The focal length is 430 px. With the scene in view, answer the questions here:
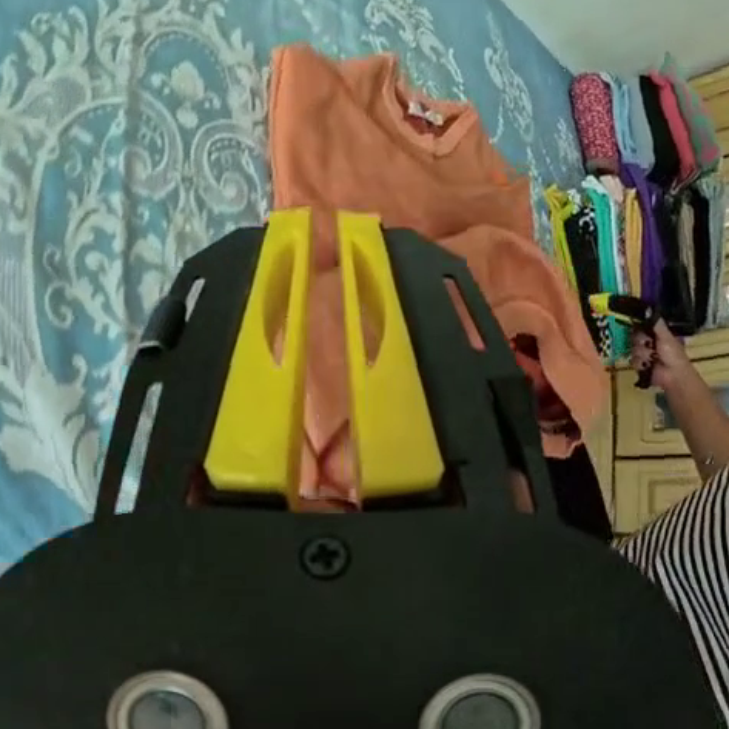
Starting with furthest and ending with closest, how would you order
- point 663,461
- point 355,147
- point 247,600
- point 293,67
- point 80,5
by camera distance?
point 663,461 > point 355,147 > point 293,67 > point 80,5 > point 247,600

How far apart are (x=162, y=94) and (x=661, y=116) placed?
1.53 metres

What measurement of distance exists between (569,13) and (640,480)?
6.032 ft

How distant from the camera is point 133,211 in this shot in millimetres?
268

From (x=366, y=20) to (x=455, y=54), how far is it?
0.25m

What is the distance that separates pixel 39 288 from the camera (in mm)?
224

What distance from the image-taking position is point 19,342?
0.22m

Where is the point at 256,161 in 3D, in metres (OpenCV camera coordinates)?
(-0.097, -0.179, 0.348)

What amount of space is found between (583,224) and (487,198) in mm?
366

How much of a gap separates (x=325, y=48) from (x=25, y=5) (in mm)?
334

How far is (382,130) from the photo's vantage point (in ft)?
1.50

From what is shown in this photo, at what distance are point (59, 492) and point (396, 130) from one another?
50.7 centimetres

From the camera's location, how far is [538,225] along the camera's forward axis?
80.9cm

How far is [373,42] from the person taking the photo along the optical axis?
468 millimetres

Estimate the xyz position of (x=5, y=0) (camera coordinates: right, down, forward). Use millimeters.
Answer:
(-266, -242, 164)

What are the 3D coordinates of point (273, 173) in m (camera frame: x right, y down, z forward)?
(-0.082, -0.170, 0.358)

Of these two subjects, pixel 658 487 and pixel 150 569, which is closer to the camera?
pixel 150 569

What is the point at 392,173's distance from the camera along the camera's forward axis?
0.47 m

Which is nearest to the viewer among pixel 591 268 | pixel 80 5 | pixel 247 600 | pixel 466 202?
pixel 247 600

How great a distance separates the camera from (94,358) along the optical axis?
0.25 metres

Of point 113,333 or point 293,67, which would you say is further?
point 293,67

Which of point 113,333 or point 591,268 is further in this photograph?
point 591,268

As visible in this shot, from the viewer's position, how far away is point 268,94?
353 mm
